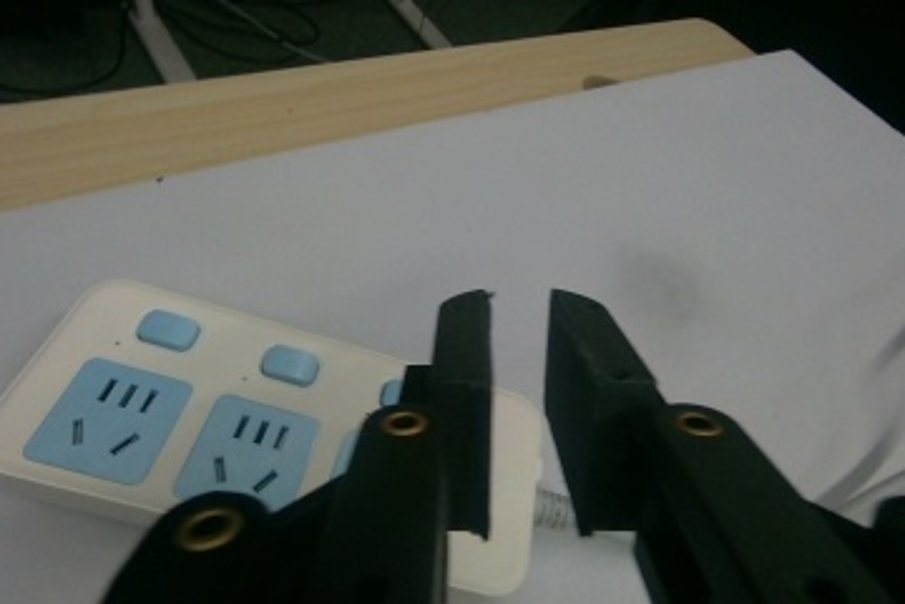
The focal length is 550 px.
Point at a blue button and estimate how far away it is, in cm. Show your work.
Position in the image: (169, 330)
Opposite edges: (141, 322), (197, 338)
Span in the image = √((197 − 141)² + (338 − 322)²) = 58 px
Real span ≈ 1.9 cm
Distance from the camera = focal length × real span ÷ span in the image = 550 × 1.9 ÷ 58 = 18.0 cm
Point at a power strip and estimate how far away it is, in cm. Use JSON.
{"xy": [177, 398], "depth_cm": 17.2}
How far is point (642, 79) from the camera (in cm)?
47.6
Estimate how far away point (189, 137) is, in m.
0.30
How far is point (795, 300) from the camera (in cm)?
32.5
